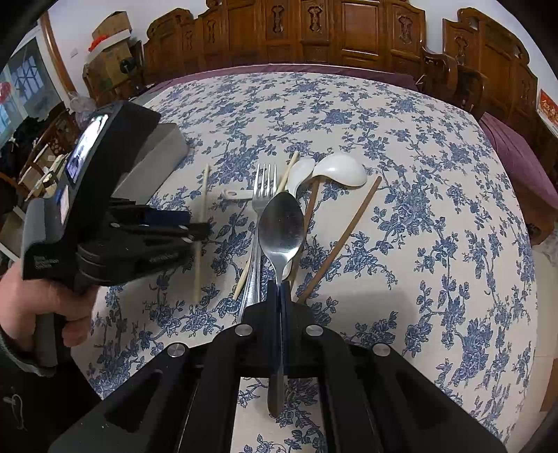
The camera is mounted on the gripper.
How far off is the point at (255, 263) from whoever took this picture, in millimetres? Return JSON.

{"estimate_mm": 197}

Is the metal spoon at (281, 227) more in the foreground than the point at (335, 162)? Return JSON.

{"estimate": true}

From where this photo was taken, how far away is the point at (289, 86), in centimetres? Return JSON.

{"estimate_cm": 42.3}

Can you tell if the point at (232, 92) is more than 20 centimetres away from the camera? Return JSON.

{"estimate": true}

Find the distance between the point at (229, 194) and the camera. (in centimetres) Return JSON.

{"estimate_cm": 24.8}

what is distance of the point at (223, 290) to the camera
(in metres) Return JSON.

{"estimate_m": 0.187}

